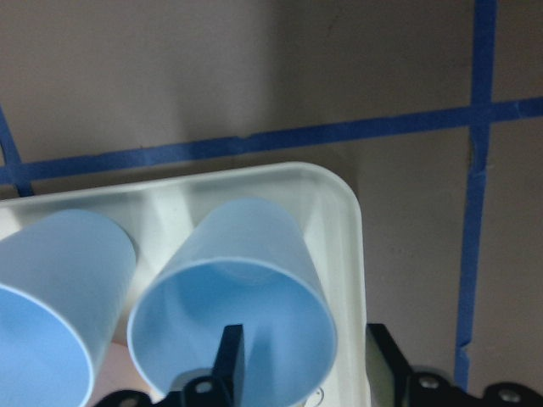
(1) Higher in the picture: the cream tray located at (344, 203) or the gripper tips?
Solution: The cream tray located at (344, 203)
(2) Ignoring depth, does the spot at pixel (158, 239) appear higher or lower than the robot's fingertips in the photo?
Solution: Higher
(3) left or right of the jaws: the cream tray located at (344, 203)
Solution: right
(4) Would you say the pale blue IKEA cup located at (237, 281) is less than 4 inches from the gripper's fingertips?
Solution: Yes
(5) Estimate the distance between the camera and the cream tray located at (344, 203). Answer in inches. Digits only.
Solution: 8.2
